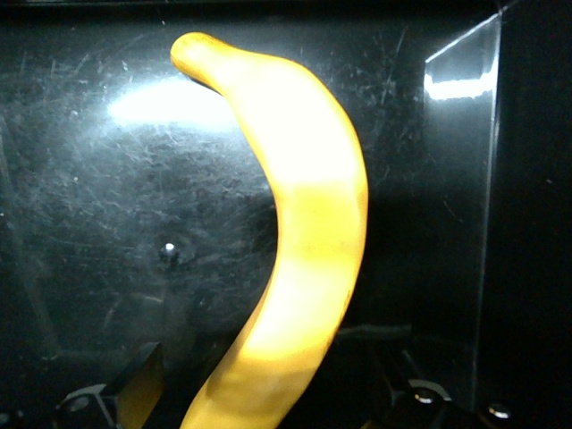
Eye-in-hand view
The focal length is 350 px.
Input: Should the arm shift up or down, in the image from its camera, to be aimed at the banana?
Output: up
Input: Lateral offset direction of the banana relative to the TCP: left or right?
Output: right
